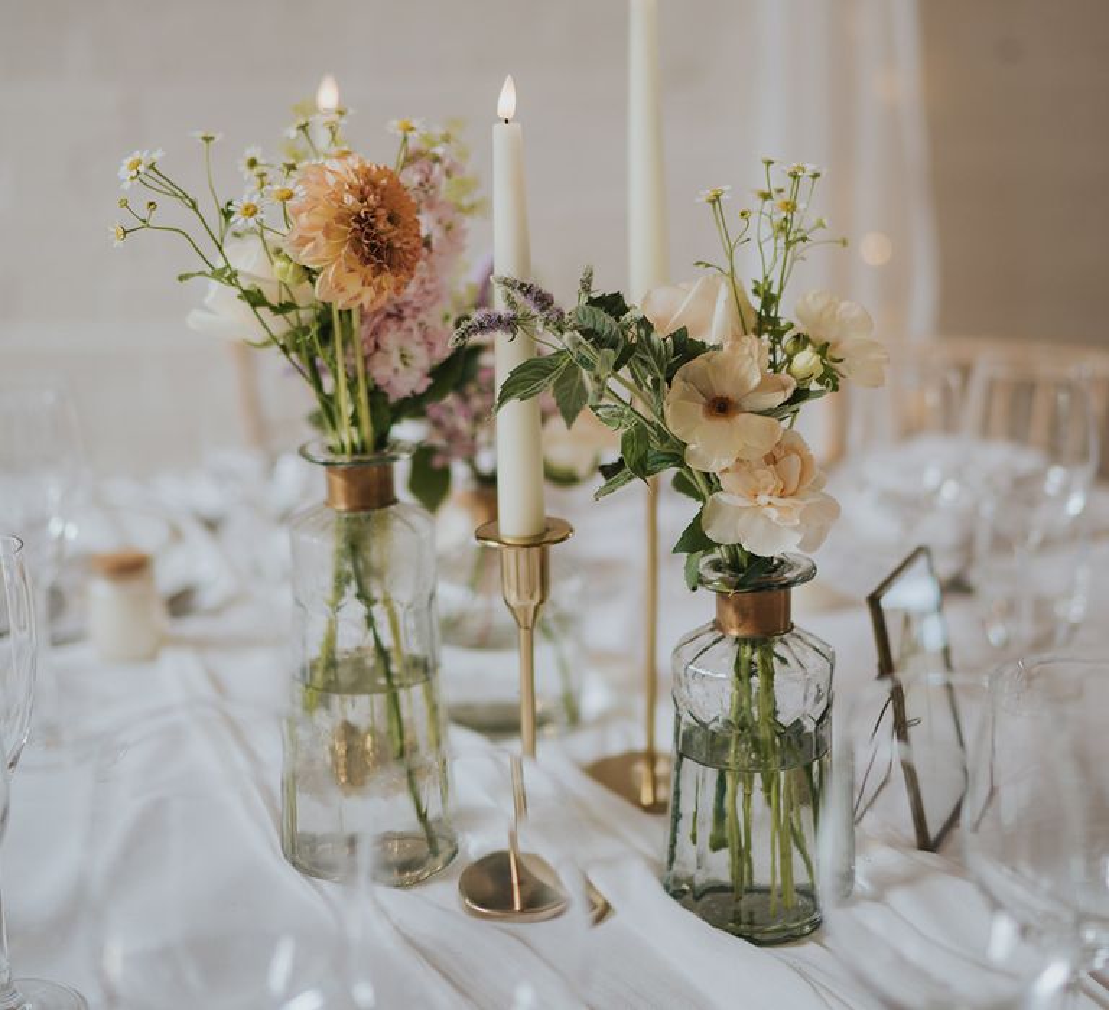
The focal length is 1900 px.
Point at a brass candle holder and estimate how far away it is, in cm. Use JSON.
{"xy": [513, 866], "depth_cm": 77.0}
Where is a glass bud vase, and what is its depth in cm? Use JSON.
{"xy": [364, 681], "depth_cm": 85.0}
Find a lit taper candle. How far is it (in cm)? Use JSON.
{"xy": [523, 345], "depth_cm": 81.8}
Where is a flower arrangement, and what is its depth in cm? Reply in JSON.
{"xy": [361, 372], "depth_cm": 83.5}
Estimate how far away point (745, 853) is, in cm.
78.8
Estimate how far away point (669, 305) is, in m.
0.778
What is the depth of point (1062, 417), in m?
1.105
